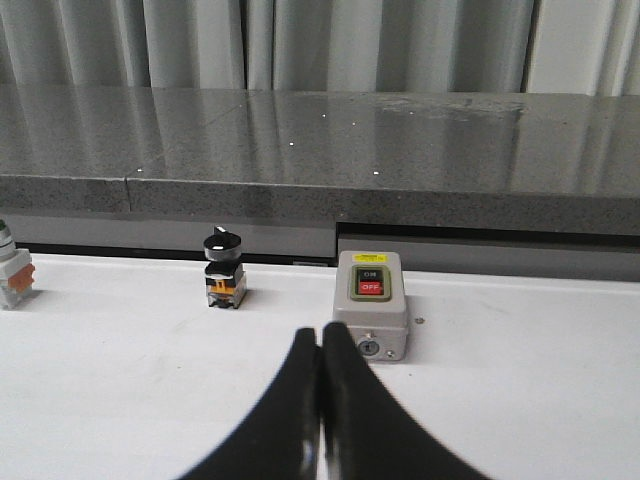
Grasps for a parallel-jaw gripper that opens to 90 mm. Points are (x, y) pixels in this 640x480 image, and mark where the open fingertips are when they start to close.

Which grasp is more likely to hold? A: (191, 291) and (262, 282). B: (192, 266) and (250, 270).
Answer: B

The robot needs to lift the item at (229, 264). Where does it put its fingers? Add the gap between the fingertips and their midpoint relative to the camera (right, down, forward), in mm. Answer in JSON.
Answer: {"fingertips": [[195, 263], [252, 265]], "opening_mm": 55, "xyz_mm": [-87, 34, 461]}

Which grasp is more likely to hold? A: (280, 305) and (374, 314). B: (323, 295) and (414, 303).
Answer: B

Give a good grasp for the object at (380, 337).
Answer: [[323, 305], [414, 308]]

